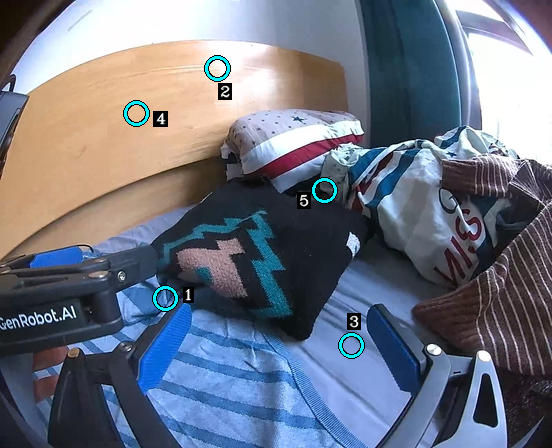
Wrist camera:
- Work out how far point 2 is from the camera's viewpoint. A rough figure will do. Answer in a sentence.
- Measured from the camera, point 2 is 0.51 meters away.
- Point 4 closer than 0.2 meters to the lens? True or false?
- false
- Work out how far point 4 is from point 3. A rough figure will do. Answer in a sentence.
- Between point 4 and point 3, the distance is 0.67 meters.
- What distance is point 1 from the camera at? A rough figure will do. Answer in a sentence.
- Point 1 sits 0.26 meters from the camera.
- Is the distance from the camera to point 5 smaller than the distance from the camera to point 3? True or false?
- false
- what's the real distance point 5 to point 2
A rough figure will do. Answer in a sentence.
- The Euclidean distance from point 5 to point 2 measures 0.52 meters.
